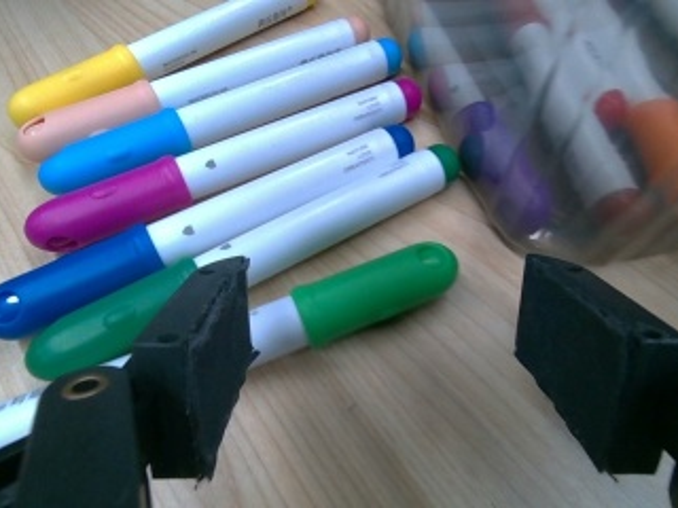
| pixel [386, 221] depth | 5.9 inches. |
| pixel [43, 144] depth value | 5.9 inches. |
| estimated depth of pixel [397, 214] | 6.0 inches. |
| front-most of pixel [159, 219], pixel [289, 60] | Pixel [159, 219]. |
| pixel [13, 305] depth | 4.7 inches. |
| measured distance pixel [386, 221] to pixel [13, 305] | 4.2 inches. |
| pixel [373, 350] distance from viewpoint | 5.1 inches. |
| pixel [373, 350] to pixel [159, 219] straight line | 3.0 inches. |
